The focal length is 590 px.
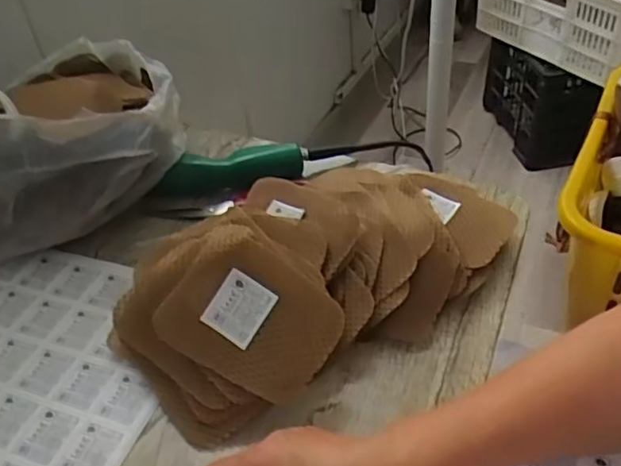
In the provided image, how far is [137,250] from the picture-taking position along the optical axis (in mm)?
607

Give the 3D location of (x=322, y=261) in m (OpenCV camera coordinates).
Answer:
(0.010, 0.023, 0.478)

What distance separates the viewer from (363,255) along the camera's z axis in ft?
1.635

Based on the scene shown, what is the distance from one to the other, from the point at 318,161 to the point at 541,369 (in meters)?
0.383

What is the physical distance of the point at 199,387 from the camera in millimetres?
445

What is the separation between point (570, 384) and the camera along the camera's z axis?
13.91 inches

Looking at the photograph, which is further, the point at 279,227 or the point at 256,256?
the point at 279,227

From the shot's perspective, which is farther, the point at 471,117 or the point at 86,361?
the point at 471,117

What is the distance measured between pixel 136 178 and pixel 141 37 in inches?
46.31

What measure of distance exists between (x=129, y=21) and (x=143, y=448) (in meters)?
1.399

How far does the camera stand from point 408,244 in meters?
0.497

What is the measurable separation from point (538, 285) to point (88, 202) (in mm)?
945

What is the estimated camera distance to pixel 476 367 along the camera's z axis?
18.34 inches

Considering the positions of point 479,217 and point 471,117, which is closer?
point 479,217

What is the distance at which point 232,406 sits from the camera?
43.4cm

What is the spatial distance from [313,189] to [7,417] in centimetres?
30.9

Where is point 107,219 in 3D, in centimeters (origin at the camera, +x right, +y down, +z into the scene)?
(-20.8, -1.4, 61.3)

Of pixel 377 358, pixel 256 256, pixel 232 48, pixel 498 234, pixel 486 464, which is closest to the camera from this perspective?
pixel 486 464

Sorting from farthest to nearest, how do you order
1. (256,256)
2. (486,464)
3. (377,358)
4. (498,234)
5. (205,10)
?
1. (205,10)
2. (498,234)
3. (377,358)
4. (256,256)
5. (486,464)

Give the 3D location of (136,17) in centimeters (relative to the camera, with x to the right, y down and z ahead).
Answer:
(-45.7, -57.1, 155.0)

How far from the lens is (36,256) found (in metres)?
0.612

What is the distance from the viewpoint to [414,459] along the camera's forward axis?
0.342m

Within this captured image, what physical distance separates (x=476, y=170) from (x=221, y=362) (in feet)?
3.966
